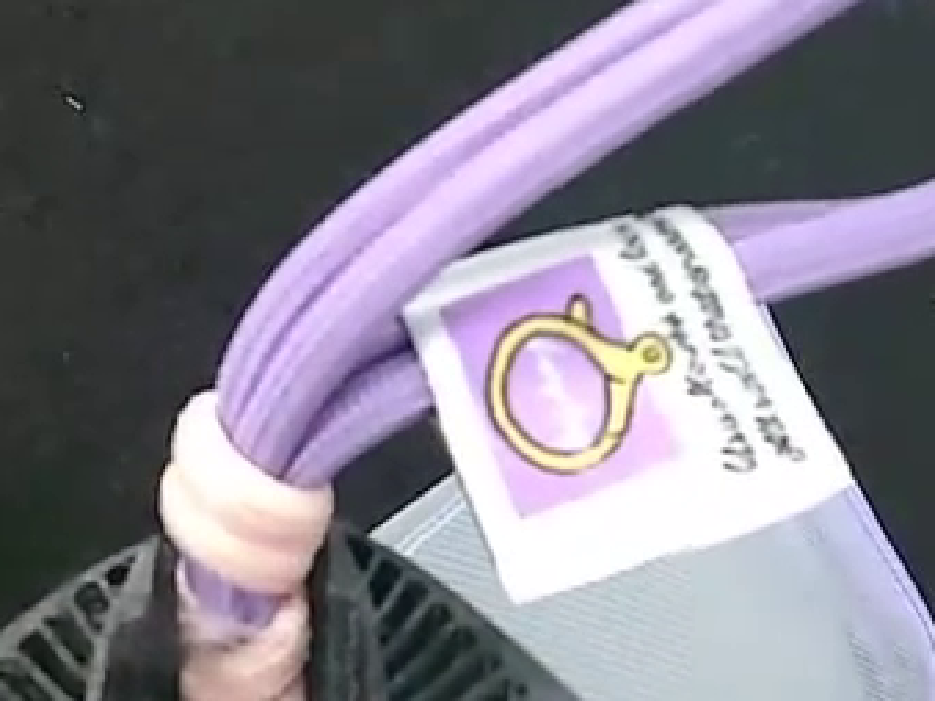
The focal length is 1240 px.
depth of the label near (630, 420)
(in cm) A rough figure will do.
11 cm

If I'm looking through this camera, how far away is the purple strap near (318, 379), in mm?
113 mm

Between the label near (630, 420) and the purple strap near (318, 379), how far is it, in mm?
28 mm

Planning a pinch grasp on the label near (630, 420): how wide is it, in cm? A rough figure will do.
3 cm

